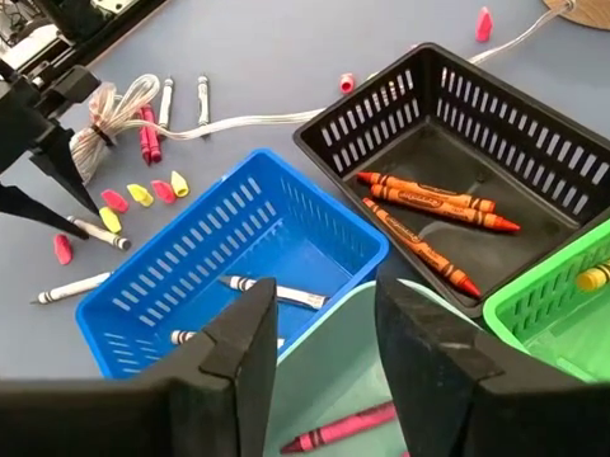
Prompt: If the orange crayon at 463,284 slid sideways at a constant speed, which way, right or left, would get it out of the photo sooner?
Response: right

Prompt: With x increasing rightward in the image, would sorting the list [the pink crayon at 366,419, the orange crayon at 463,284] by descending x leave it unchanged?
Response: no

